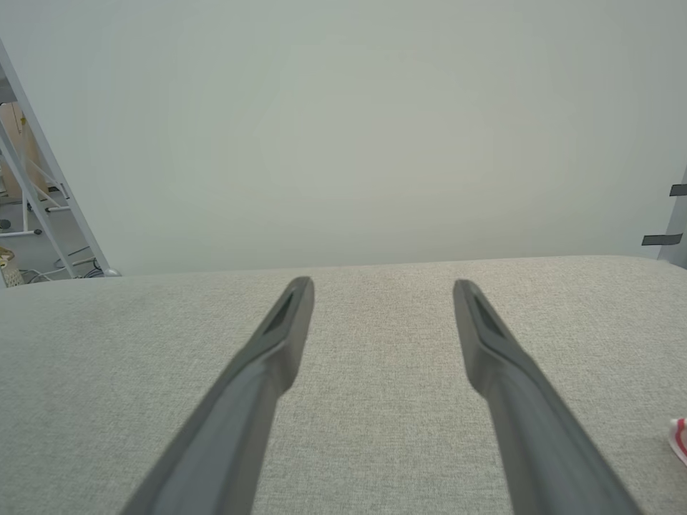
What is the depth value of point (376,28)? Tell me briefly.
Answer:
It's 20.2 in away.
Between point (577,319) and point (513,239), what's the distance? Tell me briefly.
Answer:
It's about 13.3 in.
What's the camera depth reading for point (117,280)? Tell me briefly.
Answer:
21.5 in.
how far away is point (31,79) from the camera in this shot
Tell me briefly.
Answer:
Maybe 26.1 in.
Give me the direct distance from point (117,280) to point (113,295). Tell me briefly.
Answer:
Roughly 2.9 in in a straight line.
